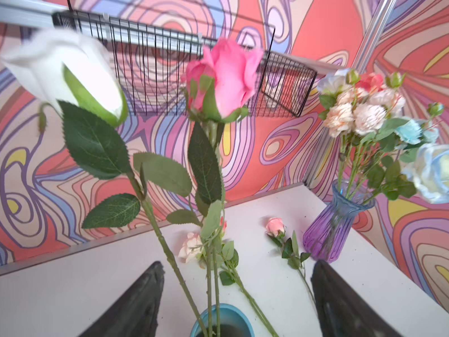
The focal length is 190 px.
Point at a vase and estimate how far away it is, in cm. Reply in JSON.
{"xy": [325, 235], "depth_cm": 51.9}
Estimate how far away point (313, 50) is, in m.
0.557
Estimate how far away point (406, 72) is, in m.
0.563
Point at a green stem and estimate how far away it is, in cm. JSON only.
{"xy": [144, 200], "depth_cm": 15.5}
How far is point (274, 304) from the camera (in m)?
0.440
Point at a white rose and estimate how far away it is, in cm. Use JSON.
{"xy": [59, 66], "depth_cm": 10.0}
